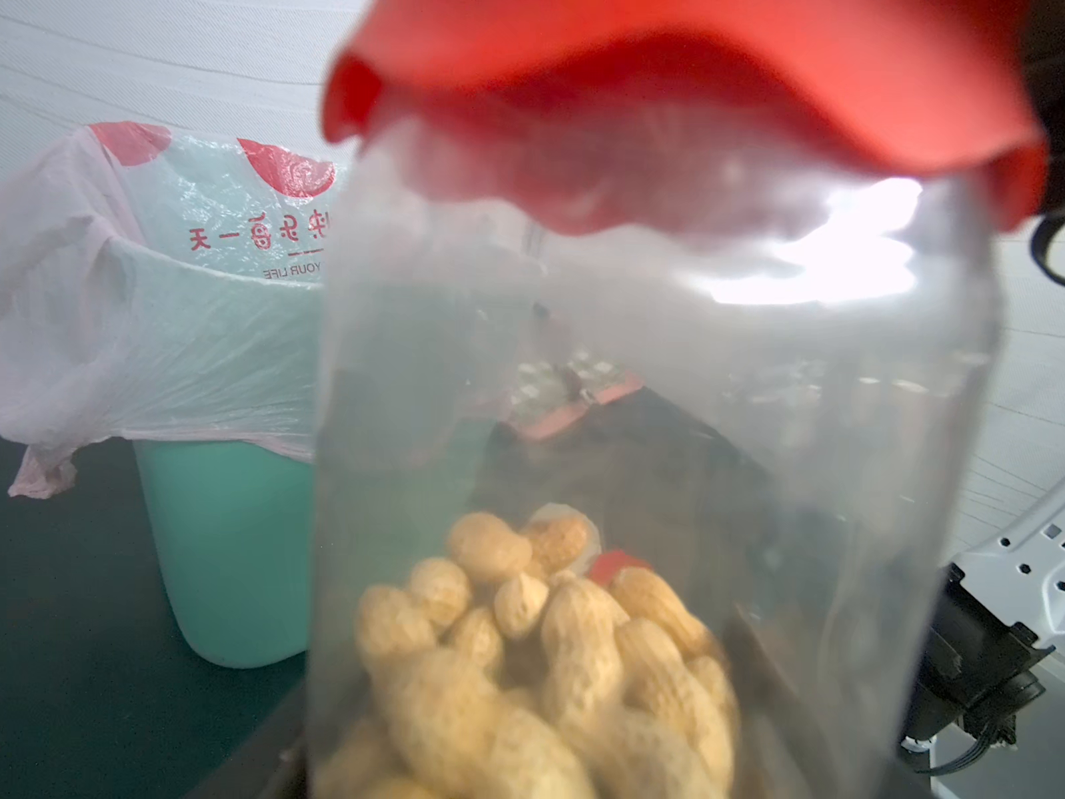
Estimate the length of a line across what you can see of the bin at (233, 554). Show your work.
Actual size ≈ 8.1 cm
Opposite edges: (156, 554), (310, 556)
Size in pixels = √((310 − 156)² + (556 − 554)²) = 154 px
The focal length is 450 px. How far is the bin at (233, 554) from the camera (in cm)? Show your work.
Distance from the camera = focal length × actual size / size in pixels = 450 × 8.1 / 154 = 23.7 cm
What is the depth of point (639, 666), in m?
0.072
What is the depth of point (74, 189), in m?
0.163
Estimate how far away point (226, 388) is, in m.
0.169
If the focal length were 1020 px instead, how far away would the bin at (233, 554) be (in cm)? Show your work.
Distance from the camera = focal length × actual size / size in pixels = 1020 × 8.1 / 154 = 53.6 cm
